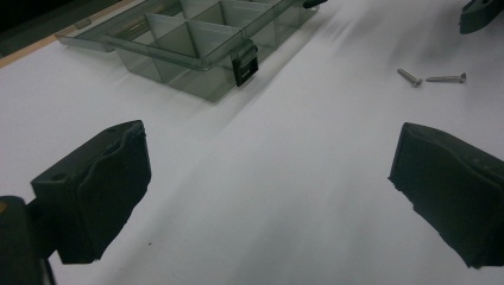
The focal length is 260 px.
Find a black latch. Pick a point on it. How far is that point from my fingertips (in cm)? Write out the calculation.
Where the fingertips would meet: at (263, 131), depth ≈ 10.8 cm
Black latch: at (244, 54), depth ≈ 20.2 cm
Forward = object depth - fingertip depth = 20.2 - 10.8 = 9.4 cm
Right of the fingertips ≈ -1.1 cm
Down from the fingertips ≈ -6.5 cm
Total distance = √(forward² + right² + down²) = √(9.4² + (-1.1)² + (-6.5)²) = 11.5 cm
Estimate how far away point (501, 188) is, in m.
0.06
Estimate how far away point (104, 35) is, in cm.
23.7
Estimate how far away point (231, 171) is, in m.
0.17
